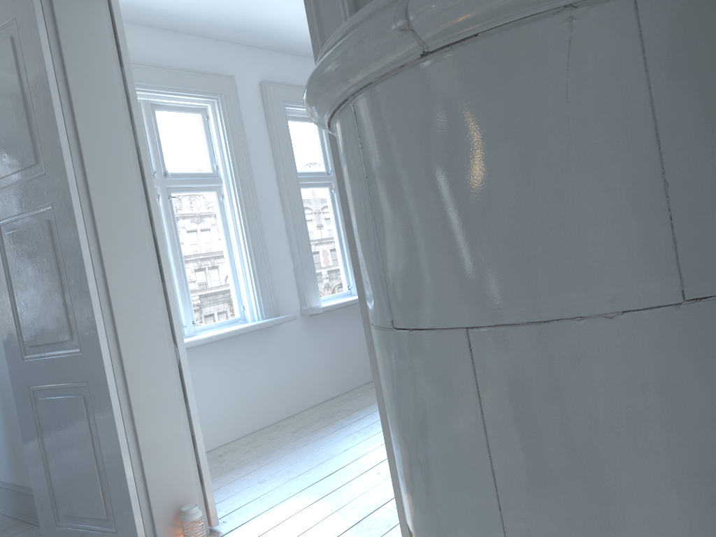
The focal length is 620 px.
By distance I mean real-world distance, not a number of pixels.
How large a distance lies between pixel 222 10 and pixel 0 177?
6.76 ft

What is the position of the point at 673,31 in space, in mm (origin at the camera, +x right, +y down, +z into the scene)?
(312, -245, 612)

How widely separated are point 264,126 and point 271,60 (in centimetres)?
57

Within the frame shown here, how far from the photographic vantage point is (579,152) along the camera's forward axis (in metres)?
0.63

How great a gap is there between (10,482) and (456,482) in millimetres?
3494

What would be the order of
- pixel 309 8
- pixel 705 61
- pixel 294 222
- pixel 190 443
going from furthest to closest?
pixel 294 222 > pixel 190 443 > pixel 309 8 > pixel 705 61

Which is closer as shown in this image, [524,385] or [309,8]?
[524,385]

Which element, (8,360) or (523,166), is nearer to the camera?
(523,166)

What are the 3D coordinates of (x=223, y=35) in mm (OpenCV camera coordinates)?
(-967, -1756, 4452)

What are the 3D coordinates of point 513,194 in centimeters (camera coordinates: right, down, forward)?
(17, -9, 67)

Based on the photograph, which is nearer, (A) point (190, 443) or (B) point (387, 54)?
(B) point (387, 54)

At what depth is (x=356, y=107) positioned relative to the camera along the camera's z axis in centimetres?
82

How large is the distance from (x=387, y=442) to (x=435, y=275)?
952mm

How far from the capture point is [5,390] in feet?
10.8

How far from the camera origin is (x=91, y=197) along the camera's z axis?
8.01ft

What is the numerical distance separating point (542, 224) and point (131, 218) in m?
2.23

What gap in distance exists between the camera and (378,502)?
8.81ft

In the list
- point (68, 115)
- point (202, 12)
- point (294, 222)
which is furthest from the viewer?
point (294, 222)

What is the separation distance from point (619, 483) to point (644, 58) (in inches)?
17.1

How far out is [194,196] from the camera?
4293 mm

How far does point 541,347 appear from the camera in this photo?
2.20 ft

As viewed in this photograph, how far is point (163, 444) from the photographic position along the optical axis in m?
2.55

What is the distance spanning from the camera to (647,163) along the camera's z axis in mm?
620
